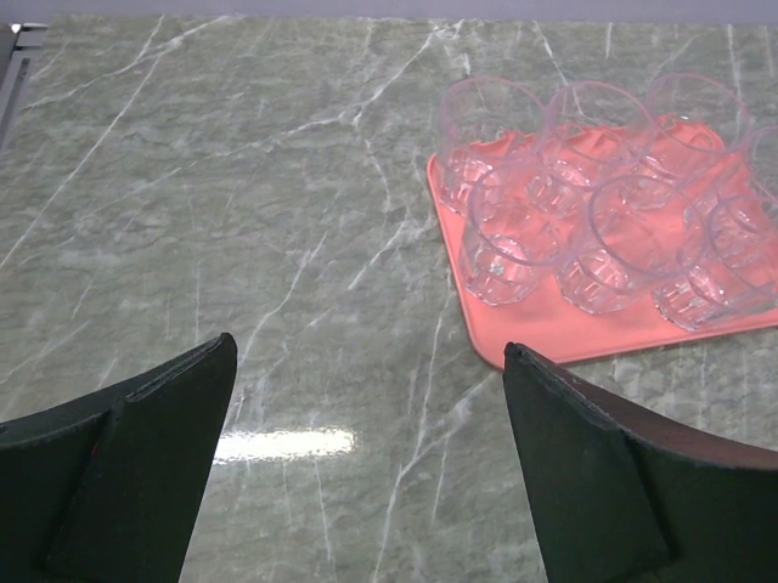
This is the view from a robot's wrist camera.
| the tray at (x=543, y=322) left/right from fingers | 13.2 centimeters to the right |
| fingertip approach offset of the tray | 15.1 centimeters |
